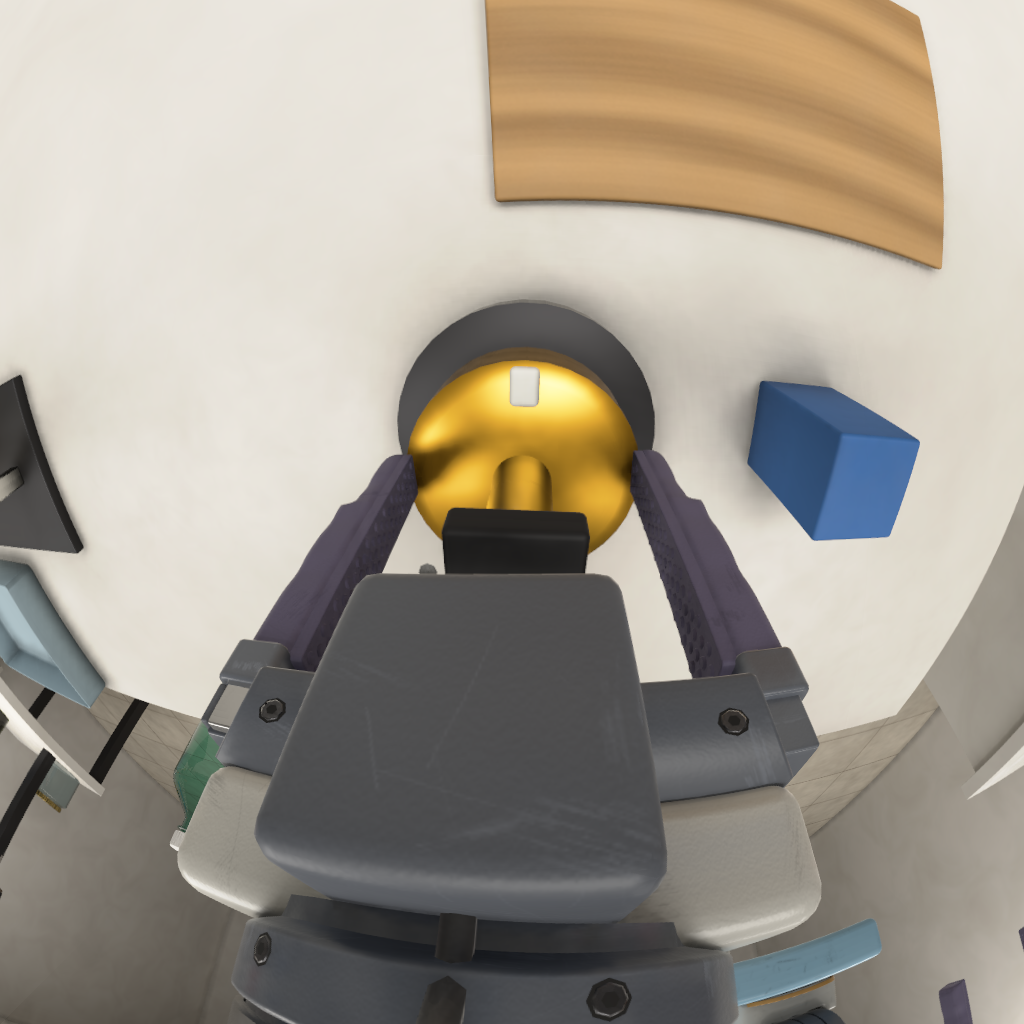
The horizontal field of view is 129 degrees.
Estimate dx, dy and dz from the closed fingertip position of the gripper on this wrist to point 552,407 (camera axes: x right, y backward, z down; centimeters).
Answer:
(1.0, 1.4, -2.1)

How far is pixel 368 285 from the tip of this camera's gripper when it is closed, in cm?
12.6

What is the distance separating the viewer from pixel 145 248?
0.587ft

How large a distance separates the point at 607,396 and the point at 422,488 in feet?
0.253

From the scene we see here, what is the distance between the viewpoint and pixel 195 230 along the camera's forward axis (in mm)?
177

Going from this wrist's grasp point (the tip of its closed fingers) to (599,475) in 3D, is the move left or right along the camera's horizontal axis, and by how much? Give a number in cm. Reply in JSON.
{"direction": "right", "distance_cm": 2.8}

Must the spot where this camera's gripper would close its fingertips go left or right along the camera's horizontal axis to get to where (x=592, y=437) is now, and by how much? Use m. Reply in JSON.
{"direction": "right", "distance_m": 0.025}

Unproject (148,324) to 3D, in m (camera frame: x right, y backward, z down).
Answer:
(-0.228, -0.204, -0.118)

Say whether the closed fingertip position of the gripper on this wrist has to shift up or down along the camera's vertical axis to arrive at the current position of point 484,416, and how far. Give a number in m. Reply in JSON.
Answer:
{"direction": "up", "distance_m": 0.018}

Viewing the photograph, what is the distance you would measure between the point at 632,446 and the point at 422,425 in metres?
0.077

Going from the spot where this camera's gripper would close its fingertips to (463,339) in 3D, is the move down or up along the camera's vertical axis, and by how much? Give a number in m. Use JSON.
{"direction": "up", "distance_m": 0.060}

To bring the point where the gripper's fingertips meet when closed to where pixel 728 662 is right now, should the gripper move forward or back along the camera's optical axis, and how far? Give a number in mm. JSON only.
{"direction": "back", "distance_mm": 92}

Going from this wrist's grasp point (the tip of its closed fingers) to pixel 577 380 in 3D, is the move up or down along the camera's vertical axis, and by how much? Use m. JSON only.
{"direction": "up", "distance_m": 0.030}

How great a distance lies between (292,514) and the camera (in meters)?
0.269

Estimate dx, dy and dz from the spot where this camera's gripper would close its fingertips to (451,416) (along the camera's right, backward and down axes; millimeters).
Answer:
(-25, 11, -19)

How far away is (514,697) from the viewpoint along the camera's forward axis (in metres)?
0.036

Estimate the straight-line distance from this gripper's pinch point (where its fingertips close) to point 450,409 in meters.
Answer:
0.035

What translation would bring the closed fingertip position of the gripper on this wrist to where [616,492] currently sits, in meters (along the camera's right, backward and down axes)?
(0.036, -0.001, 0.008)

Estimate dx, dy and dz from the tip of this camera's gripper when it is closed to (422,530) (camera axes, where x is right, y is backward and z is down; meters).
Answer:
(-0.058, -0.101, 0.026)

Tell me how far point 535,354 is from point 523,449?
0.036m
